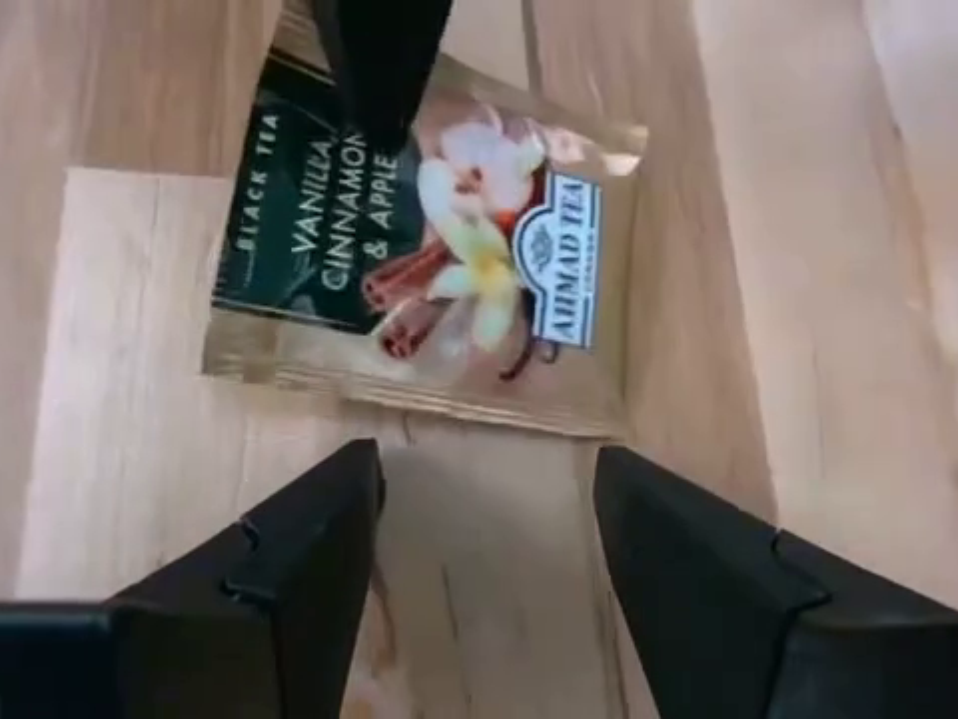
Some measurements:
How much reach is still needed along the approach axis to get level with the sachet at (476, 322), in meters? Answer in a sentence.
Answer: Moving straight along its axis, the tool tip reaches the level of the sachet at (476, 322) after 0.014 meters.
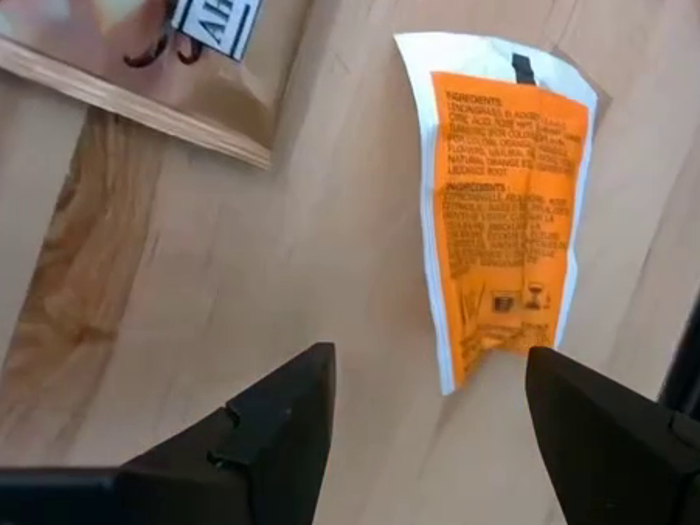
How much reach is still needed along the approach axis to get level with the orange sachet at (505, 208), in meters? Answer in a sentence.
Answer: Moving straight along its axis, the tool tip reaches the level of the orange sachet at (505, 208) after 0.026 meters.
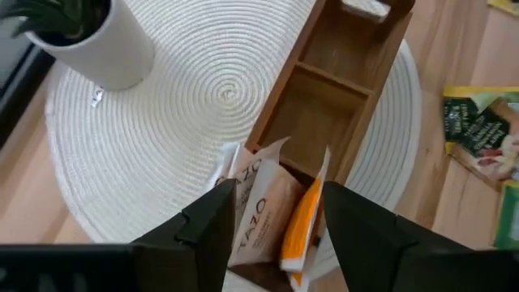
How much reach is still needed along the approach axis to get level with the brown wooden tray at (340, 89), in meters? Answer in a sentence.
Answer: Moving straight along its axis, the tool tip reaches the level of the brown wooden tray at (340, 89) after 0.120 meters.
